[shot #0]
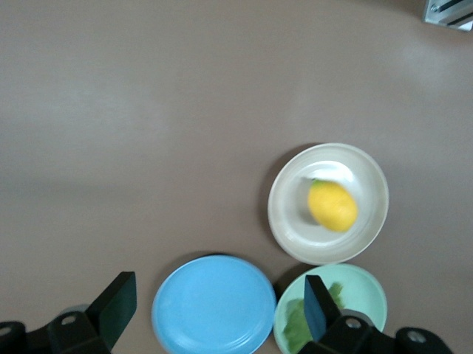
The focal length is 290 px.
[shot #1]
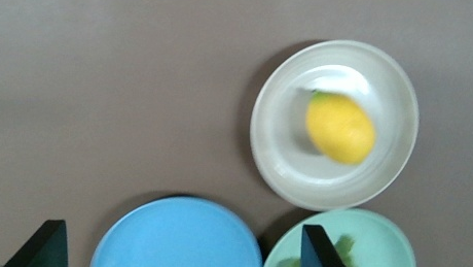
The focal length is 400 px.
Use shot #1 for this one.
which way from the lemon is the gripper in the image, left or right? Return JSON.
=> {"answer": "left"}
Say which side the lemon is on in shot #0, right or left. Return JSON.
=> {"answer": "right"}
